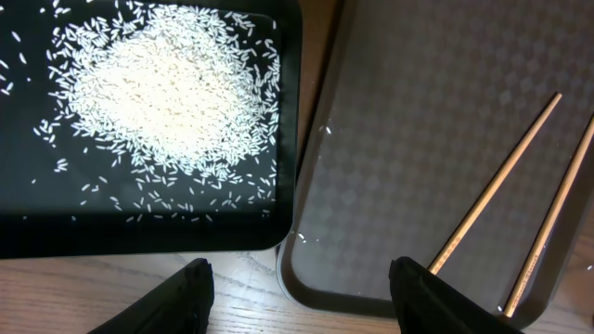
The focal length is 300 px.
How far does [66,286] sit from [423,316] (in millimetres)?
283

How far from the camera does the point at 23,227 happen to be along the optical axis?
226 mm

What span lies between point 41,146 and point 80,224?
6.5cm

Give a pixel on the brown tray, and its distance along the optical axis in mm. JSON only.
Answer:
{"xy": [399, 121], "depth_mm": 265}

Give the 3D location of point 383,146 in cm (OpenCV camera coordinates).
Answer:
(7.5, -1.9, 26.7)

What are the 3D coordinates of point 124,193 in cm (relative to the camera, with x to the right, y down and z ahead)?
(-13.7, 2.0, 23.4)

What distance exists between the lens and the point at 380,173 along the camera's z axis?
0.271 m

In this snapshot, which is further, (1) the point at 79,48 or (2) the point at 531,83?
(2) the point at 531,83

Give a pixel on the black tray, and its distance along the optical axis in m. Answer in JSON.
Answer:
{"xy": [139, 236], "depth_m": 0.229}

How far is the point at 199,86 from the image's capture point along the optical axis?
23.0cm

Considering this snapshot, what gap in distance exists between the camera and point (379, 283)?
0.290 metres

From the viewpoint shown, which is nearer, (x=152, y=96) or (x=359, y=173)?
(x=152, y=96)

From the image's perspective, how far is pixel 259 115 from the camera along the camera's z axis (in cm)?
24.2

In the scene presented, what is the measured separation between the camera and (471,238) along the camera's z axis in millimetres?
300

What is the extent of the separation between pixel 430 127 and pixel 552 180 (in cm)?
15.4

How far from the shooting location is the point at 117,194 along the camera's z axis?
9.20 inches

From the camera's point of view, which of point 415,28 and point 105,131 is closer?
point 105,131

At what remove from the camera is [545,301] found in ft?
1.038

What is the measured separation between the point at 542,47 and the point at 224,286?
364 mm
